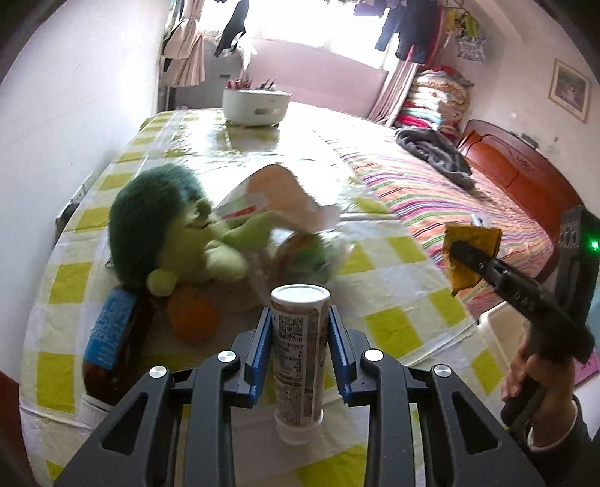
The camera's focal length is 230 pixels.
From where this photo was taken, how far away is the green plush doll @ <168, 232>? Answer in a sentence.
The depth is 13.4 cm.
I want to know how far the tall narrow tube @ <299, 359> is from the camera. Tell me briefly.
10.0 cm, roughly.
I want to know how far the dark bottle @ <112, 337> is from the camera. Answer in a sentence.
I'd estimate 10.8 cm.
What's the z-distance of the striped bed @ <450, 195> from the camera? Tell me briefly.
About 59.6 cm from the camera.
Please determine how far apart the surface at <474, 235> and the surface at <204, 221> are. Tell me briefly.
Somewhere around 22.7 cm.
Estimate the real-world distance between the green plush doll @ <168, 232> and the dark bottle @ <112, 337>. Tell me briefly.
approx 8.4 cm
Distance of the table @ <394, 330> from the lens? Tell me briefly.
Around 21.8 cm.
